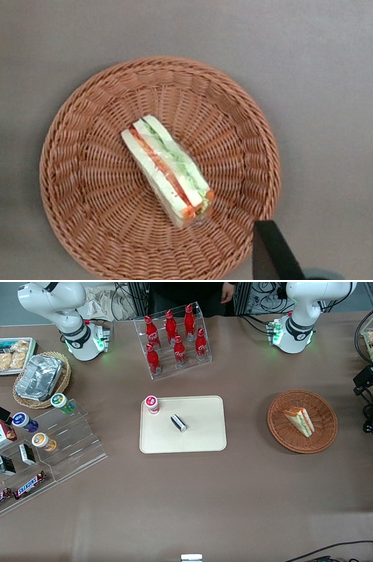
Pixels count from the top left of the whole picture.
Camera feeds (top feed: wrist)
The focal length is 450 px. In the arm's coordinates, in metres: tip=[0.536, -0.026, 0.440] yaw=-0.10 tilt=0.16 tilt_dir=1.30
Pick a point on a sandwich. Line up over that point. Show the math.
Sandwich: at (168, 170)
Going straight down, the gripper lands at: (163, 113)
Gap right in the image ≈ 0.005 m
Gap up in the image ≈ -0.057 m
Image right, in the arm's axes = (cos(yaw), sin(yaw)) = (cos(-0.10), sin(-0.10)) = (0.995, -0.100)
Image up, in the arm's axes = (-sin(yaw), cos(yaw)) = (0.100, 0.995)
Move = gap right * image right + gap up * image up = 0.005 * (0.995, -0.100) + (-0.057) * (0.100, 0.995) = (-0.001, -0.057) m
Goal = tip + move = (0.536, -0.026) + (-0.001, -0.057) = (0.535, -0.083) m
Length of the move = sqrt((-0.001)^2 + (-0.057)^2) = 0.057 m
Already lined up (within 0.02 m)? 0.057 >= 0.02, so no
